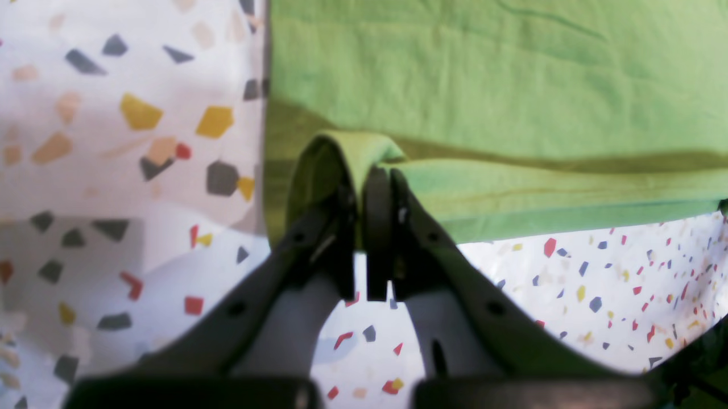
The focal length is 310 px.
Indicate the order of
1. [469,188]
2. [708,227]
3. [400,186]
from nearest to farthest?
1. [400,186]
2. [469,188]
3. [708,227]

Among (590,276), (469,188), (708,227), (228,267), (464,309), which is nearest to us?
(464,309)

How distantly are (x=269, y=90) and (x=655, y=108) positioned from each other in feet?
0.910

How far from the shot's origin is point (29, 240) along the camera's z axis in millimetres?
108

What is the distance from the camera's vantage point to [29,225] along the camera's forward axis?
10.7 centimetres

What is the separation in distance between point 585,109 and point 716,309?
0.346 metres

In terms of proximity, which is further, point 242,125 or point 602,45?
point 602,45

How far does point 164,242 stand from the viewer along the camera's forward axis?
12.4 cm

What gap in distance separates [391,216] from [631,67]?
0.760 ft

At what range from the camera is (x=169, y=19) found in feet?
0.369

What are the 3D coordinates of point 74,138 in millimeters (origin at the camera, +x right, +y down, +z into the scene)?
(-105, -24, 108)

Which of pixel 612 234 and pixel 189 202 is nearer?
pixel 189 202

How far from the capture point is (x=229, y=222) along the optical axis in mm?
132

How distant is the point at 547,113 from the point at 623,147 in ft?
0.275

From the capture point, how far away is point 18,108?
101mm

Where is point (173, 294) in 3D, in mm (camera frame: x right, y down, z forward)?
(-82, 36, 128)

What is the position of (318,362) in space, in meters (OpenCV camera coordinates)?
(-0.027, 0.080, 0.160)

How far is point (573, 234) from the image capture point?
0.224 meters

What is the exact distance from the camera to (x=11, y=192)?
4.08 inches

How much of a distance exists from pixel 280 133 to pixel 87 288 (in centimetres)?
9.5

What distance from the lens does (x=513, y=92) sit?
0.182m

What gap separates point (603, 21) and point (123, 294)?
0.302m

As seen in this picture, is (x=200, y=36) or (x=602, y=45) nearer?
(x=200, y=36)
